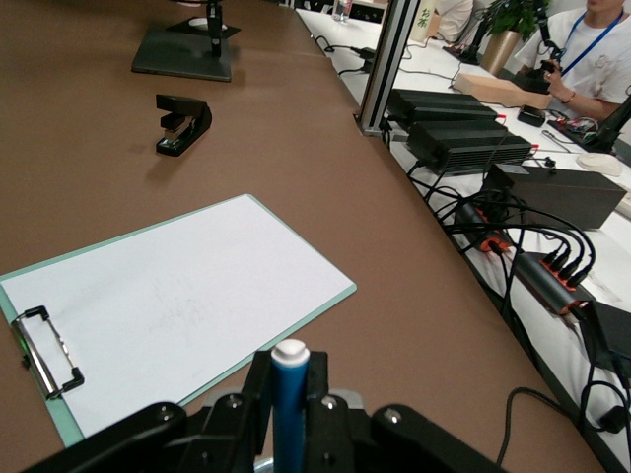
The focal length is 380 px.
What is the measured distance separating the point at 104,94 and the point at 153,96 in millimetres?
87

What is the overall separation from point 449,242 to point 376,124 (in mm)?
361

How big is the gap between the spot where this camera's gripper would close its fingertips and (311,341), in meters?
0.229

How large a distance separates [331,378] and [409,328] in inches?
4.54

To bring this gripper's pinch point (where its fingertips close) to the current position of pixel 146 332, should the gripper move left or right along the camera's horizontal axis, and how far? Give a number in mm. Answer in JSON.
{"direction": "left", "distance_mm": 151}

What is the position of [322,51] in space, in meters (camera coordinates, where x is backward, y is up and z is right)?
(-1.241, 0.610, 0.016)

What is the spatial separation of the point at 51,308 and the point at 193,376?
15.3 centimetres

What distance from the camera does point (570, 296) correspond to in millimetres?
489

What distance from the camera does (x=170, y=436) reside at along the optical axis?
10.4 cm

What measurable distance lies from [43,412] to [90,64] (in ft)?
2.546

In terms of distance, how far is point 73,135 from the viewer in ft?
1.933

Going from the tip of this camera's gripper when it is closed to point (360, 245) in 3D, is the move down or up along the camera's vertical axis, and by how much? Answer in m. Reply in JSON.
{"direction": "up", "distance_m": 0.049}

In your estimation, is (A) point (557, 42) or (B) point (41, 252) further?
(A) point (557, 42)

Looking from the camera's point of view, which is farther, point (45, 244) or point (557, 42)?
point (557, 42)

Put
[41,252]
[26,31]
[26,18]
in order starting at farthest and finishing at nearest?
[26,18] > [26,31] > [41,252]

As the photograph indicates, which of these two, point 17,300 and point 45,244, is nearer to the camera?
point 17,300

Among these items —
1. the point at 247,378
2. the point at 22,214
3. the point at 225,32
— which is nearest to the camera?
the point at 247,378

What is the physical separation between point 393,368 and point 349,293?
101 millimetres

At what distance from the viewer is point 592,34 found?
4.321ft

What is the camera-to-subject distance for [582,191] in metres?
0.632

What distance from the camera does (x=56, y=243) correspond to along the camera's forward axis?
0.420 meters

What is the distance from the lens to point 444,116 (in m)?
0.857

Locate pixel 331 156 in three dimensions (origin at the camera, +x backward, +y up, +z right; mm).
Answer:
(-701, 151, 25)

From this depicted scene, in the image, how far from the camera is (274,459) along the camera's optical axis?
0.518 ft

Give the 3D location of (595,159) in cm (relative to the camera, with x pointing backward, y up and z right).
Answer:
(-93.4, 19.6, 68.5)

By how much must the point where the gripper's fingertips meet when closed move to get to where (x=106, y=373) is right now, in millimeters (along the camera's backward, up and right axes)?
(-156, -55, -168)

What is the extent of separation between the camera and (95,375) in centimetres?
31.6
